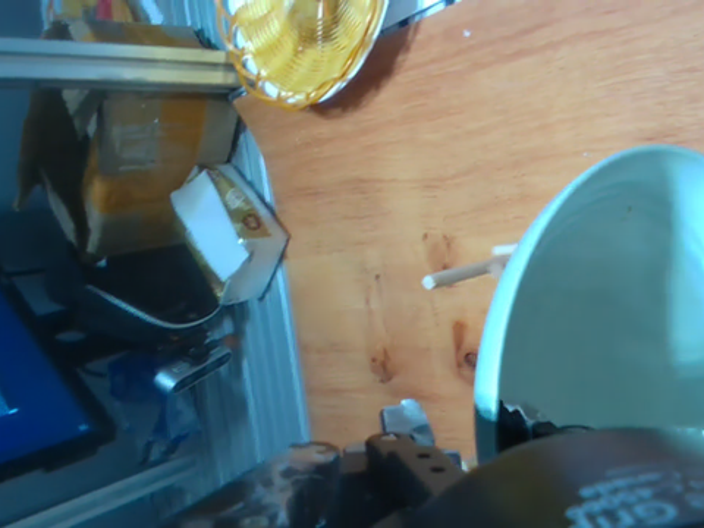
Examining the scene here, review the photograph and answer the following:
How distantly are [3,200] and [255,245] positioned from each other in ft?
1.948

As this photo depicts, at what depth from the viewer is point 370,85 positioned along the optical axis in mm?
542

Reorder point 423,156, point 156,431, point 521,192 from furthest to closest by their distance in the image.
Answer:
point 156,431 > point 423,156 > point 521,192

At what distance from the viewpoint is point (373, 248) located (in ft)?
1.864

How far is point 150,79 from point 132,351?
1.273 feet

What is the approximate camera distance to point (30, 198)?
0.707 metres

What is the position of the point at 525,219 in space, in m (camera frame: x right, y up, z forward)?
(0.119, 0.031, 0.459)

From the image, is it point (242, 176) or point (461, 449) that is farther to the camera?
point (242, 176)

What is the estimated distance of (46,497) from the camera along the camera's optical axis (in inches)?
36.39

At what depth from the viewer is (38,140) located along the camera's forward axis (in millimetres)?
636

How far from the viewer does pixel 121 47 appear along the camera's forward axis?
53.4 cm

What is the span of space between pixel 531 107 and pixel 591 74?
0.044 metres

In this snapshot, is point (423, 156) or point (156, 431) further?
point (156, 431)

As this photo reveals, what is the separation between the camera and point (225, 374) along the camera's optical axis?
2.535 ft

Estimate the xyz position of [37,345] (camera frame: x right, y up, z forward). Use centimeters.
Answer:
(-31.7, -8.2, 66.8)

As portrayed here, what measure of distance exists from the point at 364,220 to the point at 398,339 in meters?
0.106

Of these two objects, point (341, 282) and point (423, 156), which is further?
point (341, 282)

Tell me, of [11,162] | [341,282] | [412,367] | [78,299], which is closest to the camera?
[412,367]

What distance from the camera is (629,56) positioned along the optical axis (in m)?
0.392

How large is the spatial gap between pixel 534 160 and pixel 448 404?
207 mm

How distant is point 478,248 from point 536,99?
11.3 centimetres

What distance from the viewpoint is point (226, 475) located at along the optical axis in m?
0.806

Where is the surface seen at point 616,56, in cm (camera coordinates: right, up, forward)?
(15.7, 12.3, 39.8)
